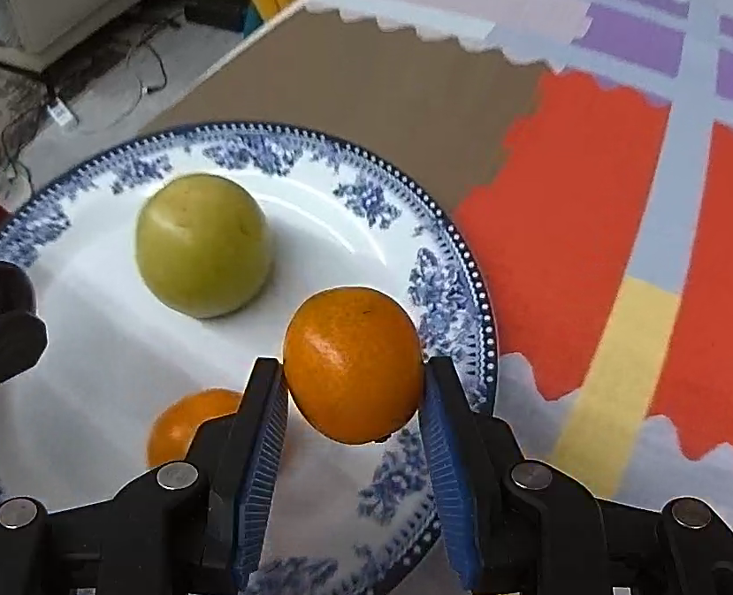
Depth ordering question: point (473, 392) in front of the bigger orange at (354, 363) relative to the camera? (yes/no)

no

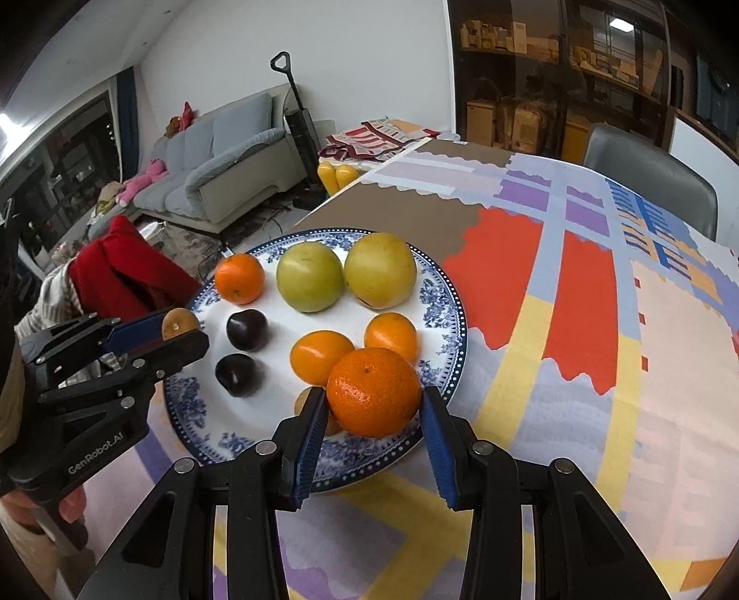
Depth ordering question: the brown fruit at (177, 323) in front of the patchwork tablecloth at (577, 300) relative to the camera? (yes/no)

yes

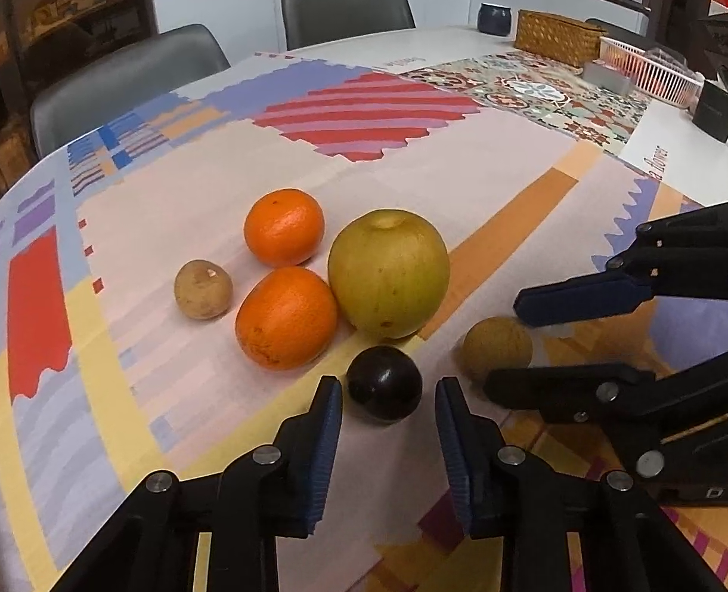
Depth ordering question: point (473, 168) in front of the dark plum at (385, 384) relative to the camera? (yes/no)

no

